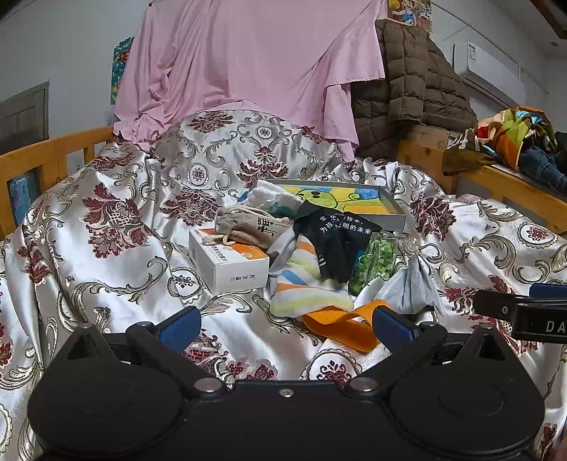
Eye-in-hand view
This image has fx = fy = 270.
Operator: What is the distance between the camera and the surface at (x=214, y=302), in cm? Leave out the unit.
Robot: 29.6
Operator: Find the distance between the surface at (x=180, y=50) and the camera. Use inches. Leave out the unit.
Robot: 37.2
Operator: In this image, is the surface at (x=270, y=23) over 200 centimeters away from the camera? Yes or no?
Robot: no
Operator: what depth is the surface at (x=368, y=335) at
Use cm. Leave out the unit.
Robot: 24.6
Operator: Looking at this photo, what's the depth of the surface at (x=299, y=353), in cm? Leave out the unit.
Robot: 25.4
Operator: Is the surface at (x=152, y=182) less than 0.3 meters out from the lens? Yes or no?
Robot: no
